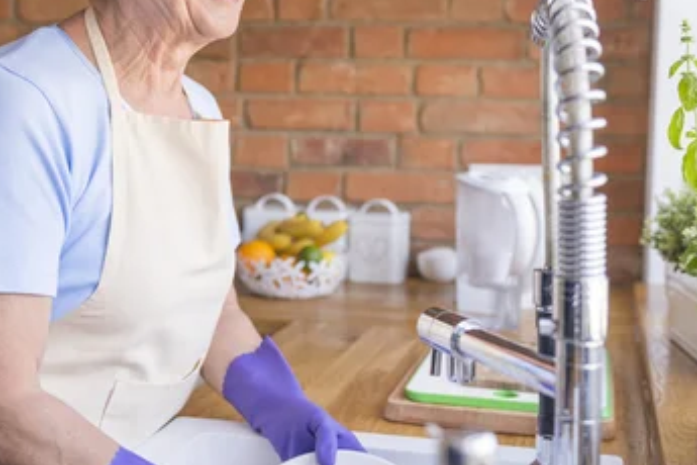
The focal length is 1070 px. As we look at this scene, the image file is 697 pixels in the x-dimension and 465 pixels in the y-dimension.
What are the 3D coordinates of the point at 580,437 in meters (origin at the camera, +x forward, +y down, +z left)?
(0.64, 0.12, -0.14)

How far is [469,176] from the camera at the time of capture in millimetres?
1715

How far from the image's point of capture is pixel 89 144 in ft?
3.46

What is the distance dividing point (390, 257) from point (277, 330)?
0.49m

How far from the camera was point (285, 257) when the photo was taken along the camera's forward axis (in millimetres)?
2130

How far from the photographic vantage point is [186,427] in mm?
1253

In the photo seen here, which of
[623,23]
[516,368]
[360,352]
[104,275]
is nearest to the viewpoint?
[516,368]

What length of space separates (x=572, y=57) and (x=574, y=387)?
193 mm

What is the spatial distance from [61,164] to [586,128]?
1.90ft

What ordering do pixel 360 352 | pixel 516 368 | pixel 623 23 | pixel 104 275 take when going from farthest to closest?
pixel 623 23 → pixel 360 352 → pixel 104 275 → pixel 516 368

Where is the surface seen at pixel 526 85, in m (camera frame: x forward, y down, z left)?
(2.27, -0.31, -0.38)

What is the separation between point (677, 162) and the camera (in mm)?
2094

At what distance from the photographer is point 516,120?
7.52 ft

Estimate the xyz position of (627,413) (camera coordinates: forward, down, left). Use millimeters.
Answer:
(1322, 221, -341)

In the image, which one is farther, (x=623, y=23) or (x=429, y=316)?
(x=623, y=23)

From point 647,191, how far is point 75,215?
1408 millimetres

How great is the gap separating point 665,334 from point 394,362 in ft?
1.36

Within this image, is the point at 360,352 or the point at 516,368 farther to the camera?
the point at 360,352

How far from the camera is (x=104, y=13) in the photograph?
1160mm

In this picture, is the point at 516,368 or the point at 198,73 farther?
the point at 198,73

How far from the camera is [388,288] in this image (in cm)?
228

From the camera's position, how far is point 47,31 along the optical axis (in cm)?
110

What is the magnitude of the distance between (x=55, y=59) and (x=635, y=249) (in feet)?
4.94
